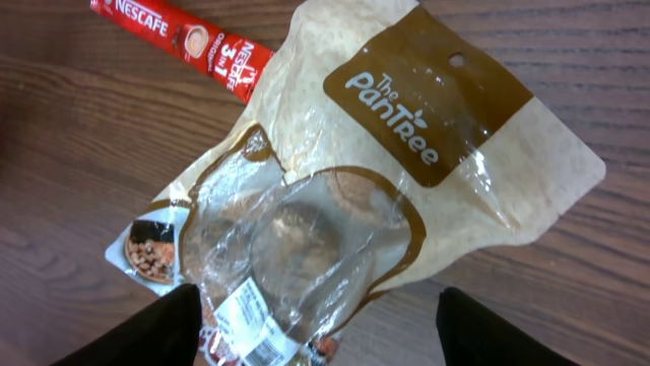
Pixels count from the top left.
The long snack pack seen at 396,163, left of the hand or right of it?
Right, judging by the image.
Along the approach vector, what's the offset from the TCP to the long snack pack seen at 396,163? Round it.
Roughly 6 cm.
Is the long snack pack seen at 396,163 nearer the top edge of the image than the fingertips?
Yes.
